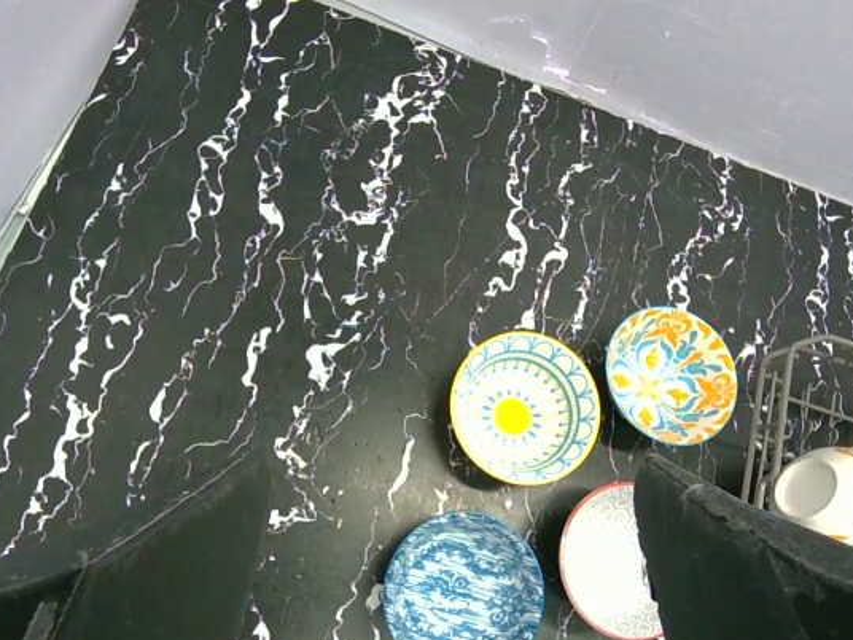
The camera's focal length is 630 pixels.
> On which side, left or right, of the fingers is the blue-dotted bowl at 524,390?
right
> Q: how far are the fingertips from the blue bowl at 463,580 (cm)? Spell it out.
thirty-seven centimetres
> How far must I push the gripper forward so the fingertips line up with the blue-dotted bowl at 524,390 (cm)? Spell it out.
twenty-six centimetres
